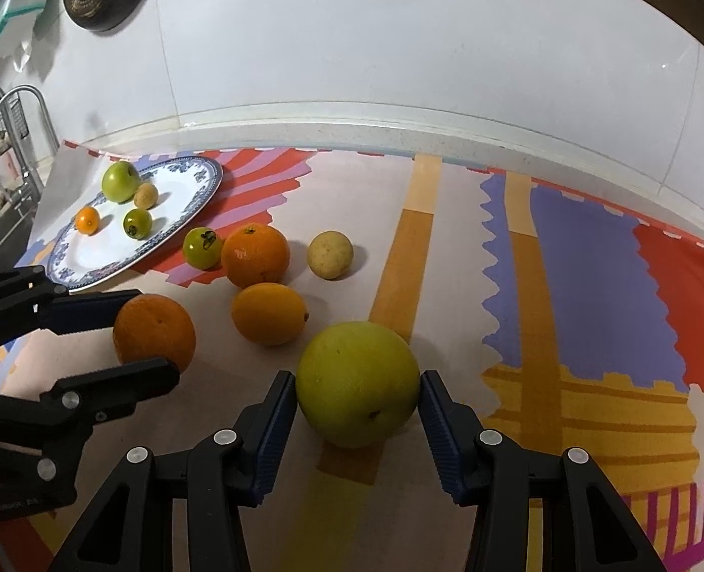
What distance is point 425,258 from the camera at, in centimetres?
19.9cm
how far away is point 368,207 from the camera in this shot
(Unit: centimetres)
24.1cm
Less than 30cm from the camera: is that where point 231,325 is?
Yes
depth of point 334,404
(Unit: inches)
3.8in
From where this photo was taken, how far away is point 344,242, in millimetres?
180mm
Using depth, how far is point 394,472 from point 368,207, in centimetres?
19.0cm
